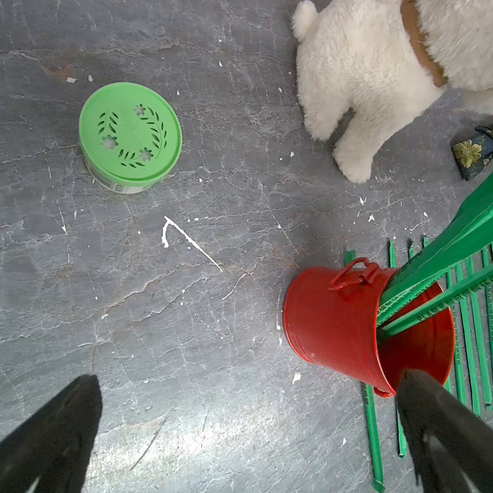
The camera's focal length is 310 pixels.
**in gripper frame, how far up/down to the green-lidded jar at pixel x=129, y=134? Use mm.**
38 mm up.

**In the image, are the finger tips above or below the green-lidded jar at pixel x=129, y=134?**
Below.

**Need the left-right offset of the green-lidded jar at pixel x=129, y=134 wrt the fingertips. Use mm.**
83 mm to the left.

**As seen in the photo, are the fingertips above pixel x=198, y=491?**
Yes.

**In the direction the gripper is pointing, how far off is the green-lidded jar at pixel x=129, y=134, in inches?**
Approximately 6.1 in.

